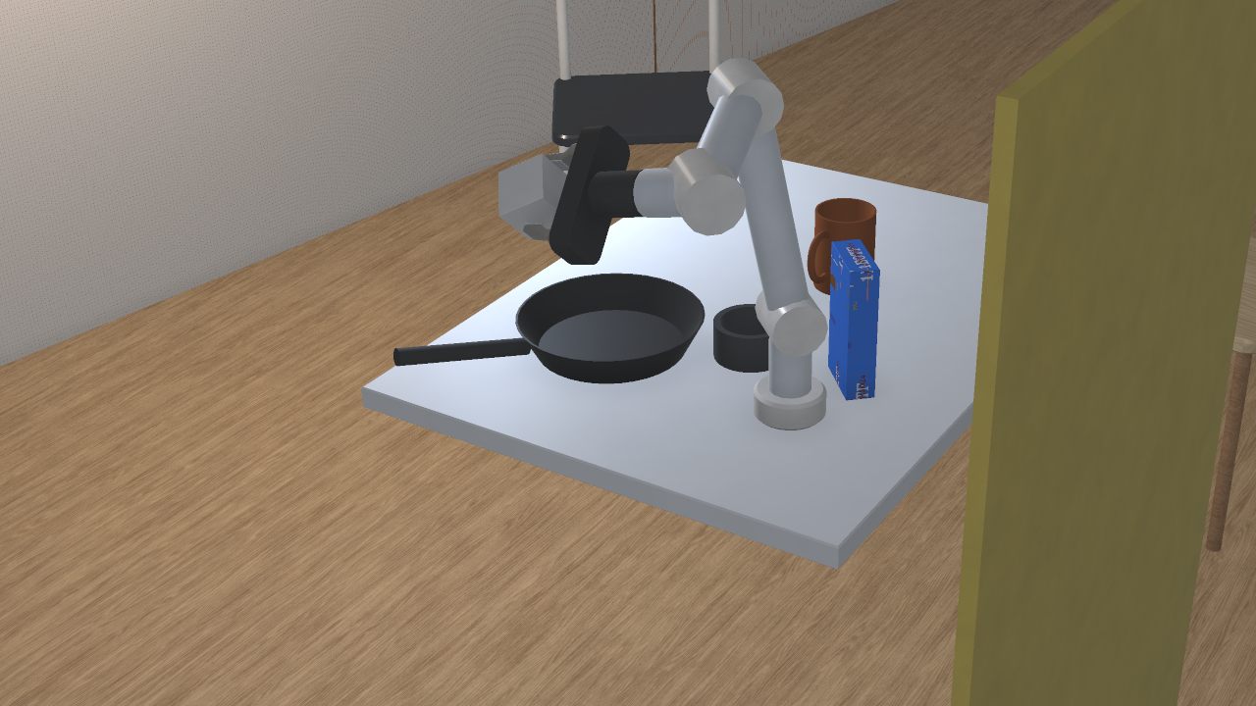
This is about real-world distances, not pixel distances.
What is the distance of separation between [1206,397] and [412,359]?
1.101 metres

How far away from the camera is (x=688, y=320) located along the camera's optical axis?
2213 millimetres

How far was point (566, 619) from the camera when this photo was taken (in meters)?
3.179

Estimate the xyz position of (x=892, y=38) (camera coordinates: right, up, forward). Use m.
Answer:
(0.916, 1.089, 5.974)

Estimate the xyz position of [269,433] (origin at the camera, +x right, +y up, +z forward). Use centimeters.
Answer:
(-78.8, -17.8, 379.1)

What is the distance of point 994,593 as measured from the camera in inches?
69.21

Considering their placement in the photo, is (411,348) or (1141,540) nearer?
(411,348)

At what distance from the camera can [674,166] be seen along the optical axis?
1722 millimetres

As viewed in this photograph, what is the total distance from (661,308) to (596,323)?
88 millimetres

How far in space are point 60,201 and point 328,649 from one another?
1.533 m

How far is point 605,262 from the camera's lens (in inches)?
95.18

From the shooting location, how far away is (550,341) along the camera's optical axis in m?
2.209

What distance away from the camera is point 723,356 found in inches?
84.16

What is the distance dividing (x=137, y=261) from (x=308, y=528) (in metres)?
1.160

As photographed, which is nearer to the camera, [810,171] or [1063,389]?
[1063,389]

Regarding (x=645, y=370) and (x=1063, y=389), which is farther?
(x=645, y=370)

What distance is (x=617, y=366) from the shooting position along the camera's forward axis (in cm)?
208.5

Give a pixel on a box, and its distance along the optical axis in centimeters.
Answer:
(854, 319), 201.1 centimeters
